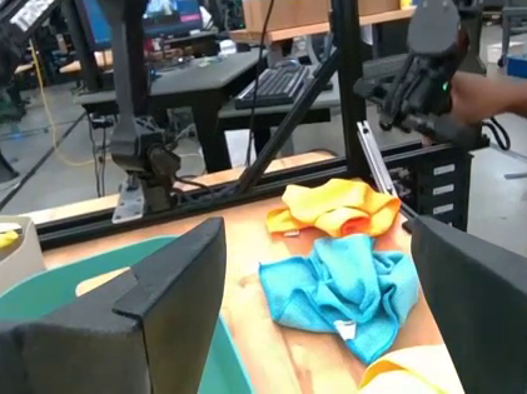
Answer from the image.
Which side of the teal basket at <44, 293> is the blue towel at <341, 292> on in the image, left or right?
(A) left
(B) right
(B) right
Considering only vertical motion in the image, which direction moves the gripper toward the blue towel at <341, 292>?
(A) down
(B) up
(A) down
